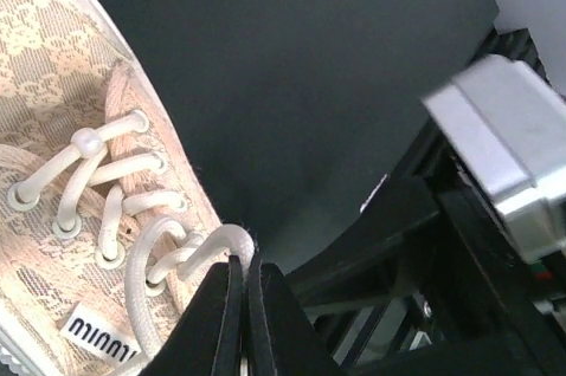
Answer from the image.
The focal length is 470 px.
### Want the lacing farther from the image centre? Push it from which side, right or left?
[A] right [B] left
[A] right

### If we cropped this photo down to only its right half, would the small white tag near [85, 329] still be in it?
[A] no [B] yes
[A] no

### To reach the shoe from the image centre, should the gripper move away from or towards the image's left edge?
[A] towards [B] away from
[A] towards

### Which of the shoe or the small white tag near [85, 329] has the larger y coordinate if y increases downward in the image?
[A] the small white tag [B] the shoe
[A] the small white tag

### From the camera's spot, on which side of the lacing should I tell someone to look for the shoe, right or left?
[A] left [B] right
[A] left

